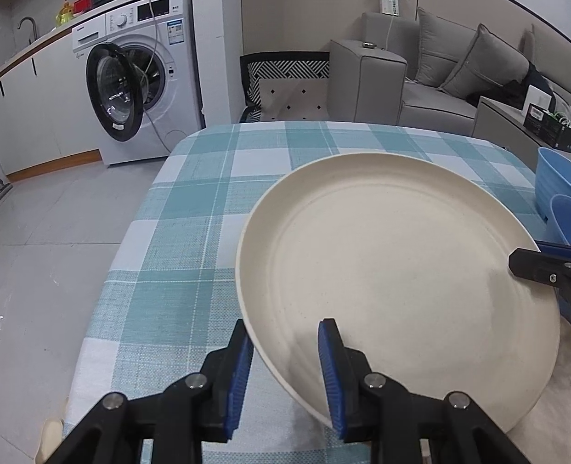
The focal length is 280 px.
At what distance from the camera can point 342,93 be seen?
3.860 feet

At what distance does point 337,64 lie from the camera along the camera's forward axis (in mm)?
1221

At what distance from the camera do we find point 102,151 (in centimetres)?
126.8

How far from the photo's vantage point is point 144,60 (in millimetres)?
966

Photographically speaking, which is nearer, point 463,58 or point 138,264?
point 138,264

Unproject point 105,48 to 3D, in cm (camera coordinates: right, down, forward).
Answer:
(-70.7, -74.6, 76.9)

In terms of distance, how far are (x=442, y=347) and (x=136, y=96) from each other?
45.60 inches

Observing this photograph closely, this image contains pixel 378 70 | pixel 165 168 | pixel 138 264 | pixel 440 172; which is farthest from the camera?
pixel 378 70

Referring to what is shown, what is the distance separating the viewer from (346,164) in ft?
0.63

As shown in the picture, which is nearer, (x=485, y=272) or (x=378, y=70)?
(x=485, y=272)

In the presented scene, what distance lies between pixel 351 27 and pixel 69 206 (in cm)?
184.0

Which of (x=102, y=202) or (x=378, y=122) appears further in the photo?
(x=102, y=202)

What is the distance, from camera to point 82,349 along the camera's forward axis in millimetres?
172

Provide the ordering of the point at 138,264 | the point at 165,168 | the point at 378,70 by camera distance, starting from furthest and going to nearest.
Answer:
the point at 378,70
the point at 165,168
the point at 138,264

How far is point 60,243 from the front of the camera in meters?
0.93

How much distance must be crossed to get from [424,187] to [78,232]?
4.140ft

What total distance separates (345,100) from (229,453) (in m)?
1.27

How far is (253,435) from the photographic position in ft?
0.45

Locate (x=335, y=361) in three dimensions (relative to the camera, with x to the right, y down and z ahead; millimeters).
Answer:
(17, 44, 87)

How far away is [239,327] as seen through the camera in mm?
110

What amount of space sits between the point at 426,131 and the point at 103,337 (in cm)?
59.9

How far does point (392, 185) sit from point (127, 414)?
20.6 centimetres

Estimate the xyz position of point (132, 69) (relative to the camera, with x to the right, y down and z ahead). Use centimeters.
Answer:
(-57.4, -62.5, 82.1)
